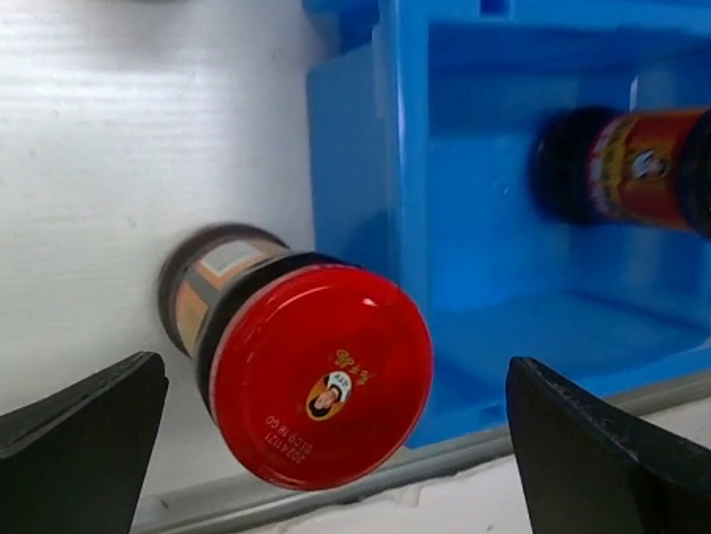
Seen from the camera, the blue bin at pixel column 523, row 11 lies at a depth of 205 millimetres.
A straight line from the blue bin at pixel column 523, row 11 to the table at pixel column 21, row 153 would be 197 millimetres long.
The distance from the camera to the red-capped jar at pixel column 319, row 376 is 168 millimetres.
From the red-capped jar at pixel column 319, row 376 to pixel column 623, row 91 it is 291 millimetres.
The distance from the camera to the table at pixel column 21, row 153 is 248 millimetres.
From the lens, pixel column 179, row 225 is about 278 millimetres away.
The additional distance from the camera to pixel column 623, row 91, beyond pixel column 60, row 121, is 114 millimetres.
